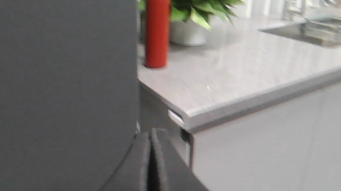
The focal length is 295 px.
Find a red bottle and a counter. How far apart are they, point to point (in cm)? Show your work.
Red bottle: pixel (157, 24), depth: about 84.4 cm
Counter: pixel (239, 76), depth: about 83.9 cm
Gap in the image plane: about 27.5 cm
Depth gap = 84.4 - 83.9 = 0.5 cm
Total distance = sqrt(gap in the image plane^2 + depth gap^2) = sqrt(27.5^2 + 0.5^2) = 27.5 cm
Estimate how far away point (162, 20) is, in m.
0.843
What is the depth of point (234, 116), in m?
0.724
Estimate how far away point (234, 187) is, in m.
0.809
